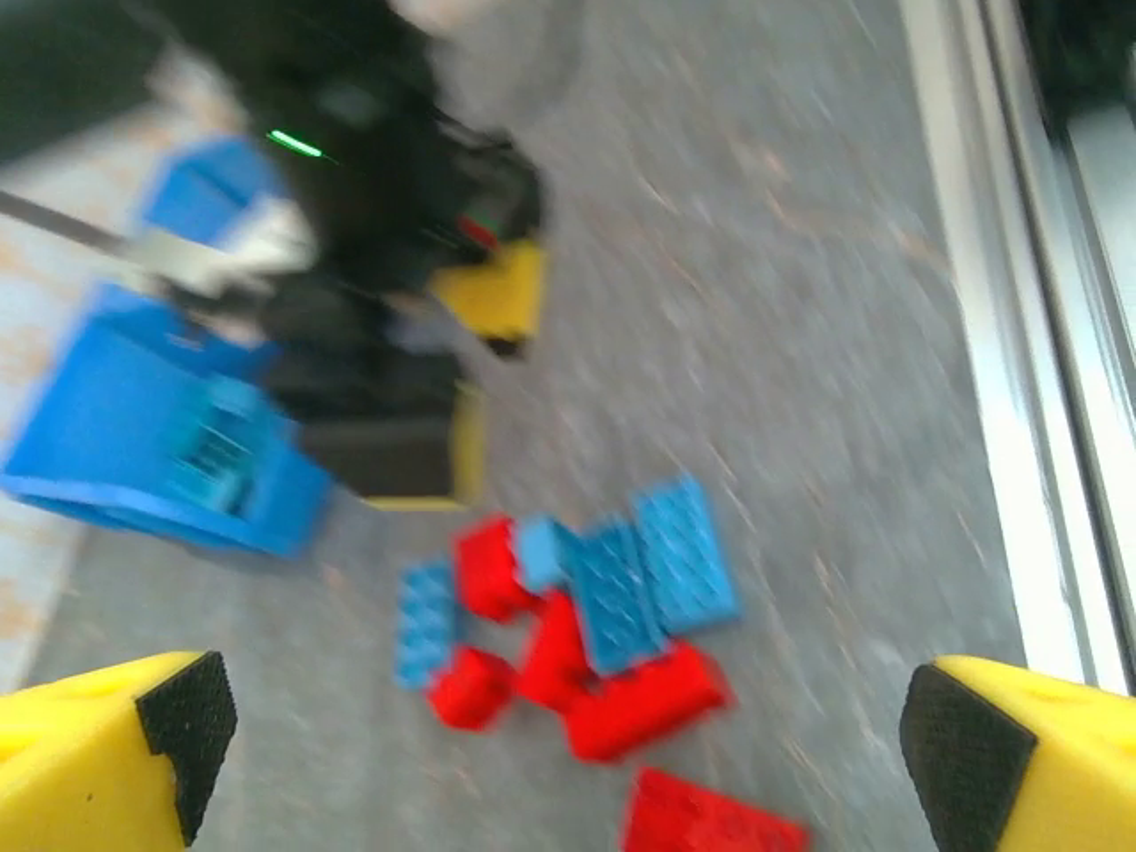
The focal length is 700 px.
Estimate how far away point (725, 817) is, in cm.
25.0
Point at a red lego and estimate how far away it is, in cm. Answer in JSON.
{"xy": [661, 696], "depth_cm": 27.0}
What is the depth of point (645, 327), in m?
0.396
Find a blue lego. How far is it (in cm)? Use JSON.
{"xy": [428, 595], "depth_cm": 36.5}
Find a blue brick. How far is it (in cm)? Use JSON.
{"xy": [687, 575], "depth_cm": 29.9}
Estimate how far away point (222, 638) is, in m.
0.463
